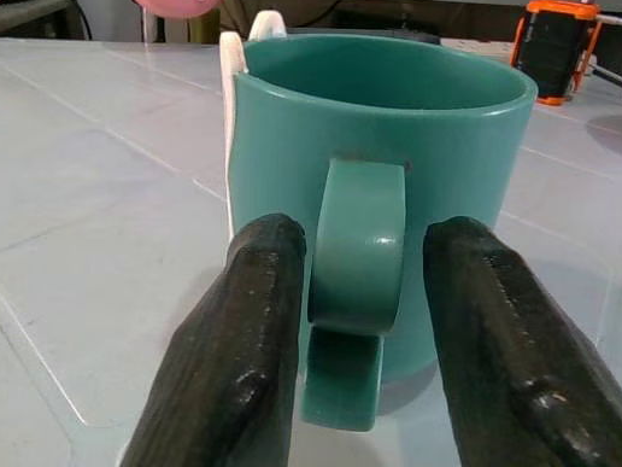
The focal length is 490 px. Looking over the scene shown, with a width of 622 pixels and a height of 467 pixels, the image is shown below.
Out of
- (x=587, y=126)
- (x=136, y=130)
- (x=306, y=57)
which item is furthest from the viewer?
(x=587, y=126)

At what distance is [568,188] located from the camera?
0.962 feet

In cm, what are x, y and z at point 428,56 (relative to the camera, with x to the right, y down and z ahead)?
(4.4, -6.6, 17.7)

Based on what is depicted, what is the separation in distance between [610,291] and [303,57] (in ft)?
0.53

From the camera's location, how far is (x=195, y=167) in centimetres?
28.4

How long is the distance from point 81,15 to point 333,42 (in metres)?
0.86

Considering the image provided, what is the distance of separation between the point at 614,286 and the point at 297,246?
0.18 metres

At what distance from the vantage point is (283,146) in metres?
0.12

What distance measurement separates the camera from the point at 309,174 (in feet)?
0.38

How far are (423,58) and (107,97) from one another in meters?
0.30

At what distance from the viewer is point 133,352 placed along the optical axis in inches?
6.36

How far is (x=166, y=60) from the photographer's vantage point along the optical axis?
48.9 cm

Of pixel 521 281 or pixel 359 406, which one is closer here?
pixel 521 281

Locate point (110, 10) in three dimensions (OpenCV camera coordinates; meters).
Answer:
(-0.376, -0.418, 0.895)

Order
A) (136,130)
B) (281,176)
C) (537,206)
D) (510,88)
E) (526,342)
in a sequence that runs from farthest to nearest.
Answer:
(136,130) > (537,206) > (510,88) > (281,176) > (526,342)

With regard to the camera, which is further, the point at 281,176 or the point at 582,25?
the point at 582,25

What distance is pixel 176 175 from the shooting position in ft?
0.90

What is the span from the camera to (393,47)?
18.0 centimetres

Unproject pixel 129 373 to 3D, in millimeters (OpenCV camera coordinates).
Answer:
(-56, 43, 155)

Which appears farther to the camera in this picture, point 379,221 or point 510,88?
point 510,88

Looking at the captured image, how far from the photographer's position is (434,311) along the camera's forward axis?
0.307 ft

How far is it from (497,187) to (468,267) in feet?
0.20

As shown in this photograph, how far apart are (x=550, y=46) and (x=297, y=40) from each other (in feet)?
1.13
